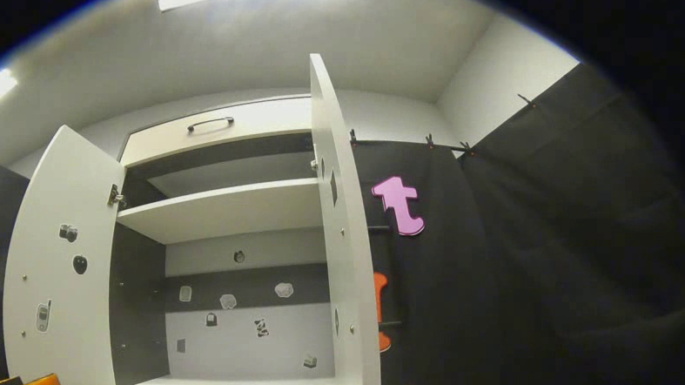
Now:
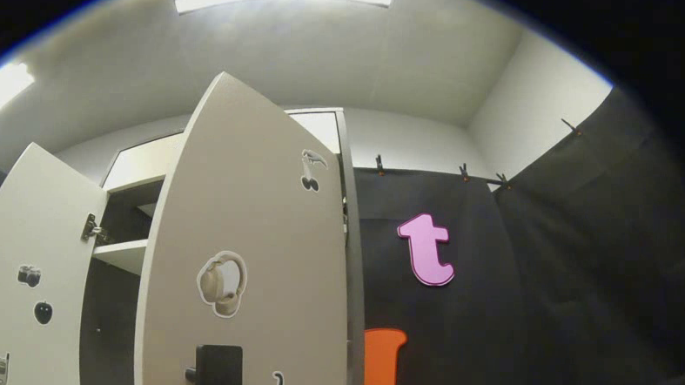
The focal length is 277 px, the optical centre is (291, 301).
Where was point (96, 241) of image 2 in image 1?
[119, 206]
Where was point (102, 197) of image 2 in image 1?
[121, 170]
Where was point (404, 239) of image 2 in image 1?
[378, 198]
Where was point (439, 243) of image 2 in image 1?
[409, 200]
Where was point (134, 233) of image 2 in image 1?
[149, 199]
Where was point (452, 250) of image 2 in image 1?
[421, 206]
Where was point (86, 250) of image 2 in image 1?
[112, 213]
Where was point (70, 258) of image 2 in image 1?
[99, 219]
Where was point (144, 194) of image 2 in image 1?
[154, 168]
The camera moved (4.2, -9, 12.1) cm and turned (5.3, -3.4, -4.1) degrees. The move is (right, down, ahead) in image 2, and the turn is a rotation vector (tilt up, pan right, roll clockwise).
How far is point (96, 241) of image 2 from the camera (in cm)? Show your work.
In image 1: (119, 206)
Lens distortion: too large to triangulate
Depth ≈ 45.5 cm
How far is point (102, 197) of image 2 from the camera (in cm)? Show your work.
In image 1: (121, 170)
Lens distortion: too large to triangulate
Depth ≈ 45.0 cm
